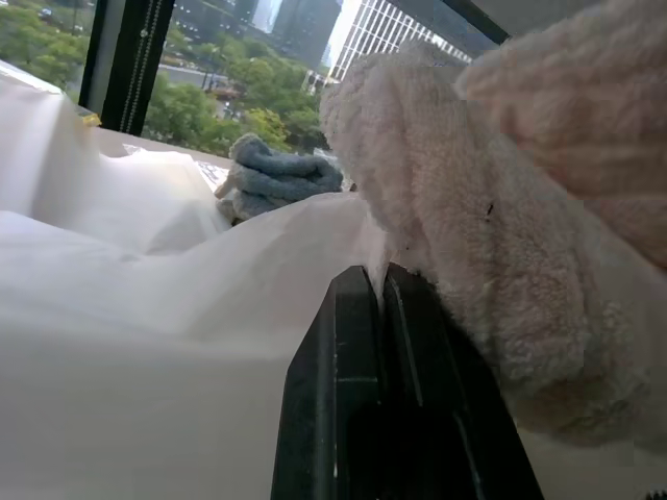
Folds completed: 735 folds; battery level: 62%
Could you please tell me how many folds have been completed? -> 735 folds have been completed.
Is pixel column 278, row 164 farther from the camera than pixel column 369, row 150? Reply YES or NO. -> YES
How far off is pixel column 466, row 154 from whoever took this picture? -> approximately 75 millimeters
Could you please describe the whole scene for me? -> A black gripper reaches in from the bottom and holds a fluffy, pale pinkish-cream towel above a white sheet-like surface. A folded blue-grey towel rests further back near a window. Outside, there are green trees and tall city buildings.
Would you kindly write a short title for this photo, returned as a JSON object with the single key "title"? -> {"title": "Gripping a Fluffy Towel by the Window"}
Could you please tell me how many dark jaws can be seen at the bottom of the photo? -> There are two dark jaws at the bottom of the photo.
